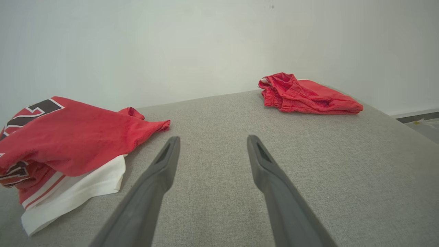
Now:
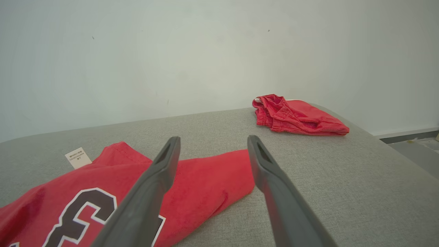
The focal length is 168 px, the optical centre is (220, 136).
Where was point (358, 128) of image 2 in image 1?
[368, 106]
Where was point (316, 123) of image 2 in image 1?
[328, 101]
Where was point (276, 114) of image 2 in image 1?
[285, 92]
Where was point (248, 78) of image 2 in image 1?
[252, 59]
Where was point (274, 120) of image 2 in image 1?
[284, 100]
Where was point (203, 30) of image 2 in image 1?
[203, 8]
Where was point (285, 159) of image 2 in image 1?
[297, 139]
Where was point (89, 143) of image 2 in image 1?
hidden
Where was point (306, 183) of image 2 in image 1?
[321, 162]
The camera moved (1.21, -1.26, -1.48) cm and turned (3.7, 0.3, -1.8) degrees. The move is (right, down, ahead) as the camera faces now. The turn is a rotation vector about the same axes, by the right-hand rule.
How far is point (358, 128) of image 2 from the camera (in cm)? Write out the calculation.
Match in image 1: (368, 106)
Lens distortion: small
With the camera's turn undone = (368, 106) rotated by (-3.7, -0.3, 1.8) degrees = (366, 122)
Shift in x = 366 − 358 = 8 px, too small to triangulate
Estimated depth ≈ 36.1 cm
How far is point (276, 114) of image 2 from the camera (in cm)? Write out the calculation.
Match in image 1: (285, 92)
Lens distortion: small
With the camera's turn undone = (285, 92) rotated by (-3.7, -0.3, 1.8) degrees = (284, 105)
Shift in y = 105 − 114 = -9 px, too small to triangulate
Estimated depth ≈ 32.7 cm
